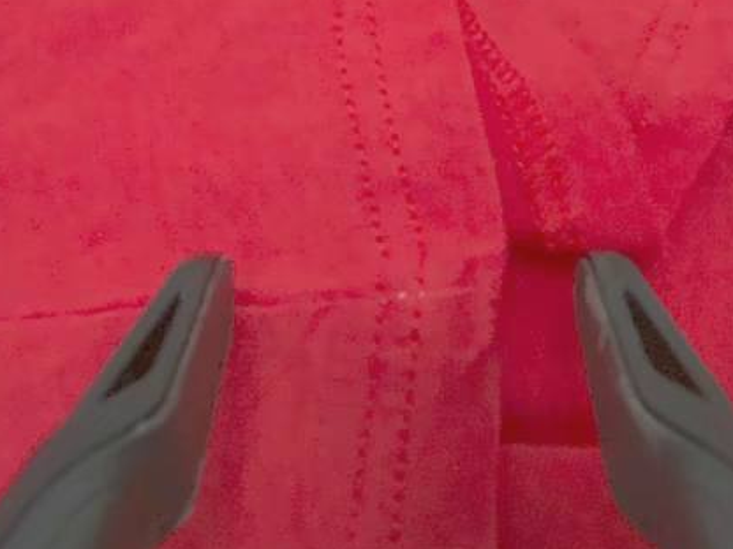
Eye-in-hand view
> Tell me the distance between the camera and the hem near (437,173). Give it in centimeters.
11.2 cm
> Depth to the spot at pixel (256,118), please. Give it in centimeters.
11.9 cm
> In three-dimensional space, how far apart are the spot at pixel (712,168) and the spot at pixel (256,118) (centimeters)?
7.2 cm
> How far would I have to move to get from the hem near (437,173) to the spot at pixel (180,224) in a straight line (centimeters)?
3.5 cm
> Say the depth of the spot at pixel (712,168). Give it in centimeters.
13.3 cm
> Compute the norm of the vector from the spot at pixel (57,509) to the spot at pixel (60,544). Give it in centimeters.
0.4 cm
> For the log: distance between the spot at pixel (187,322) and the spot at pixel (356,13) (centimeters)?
5.2 cm
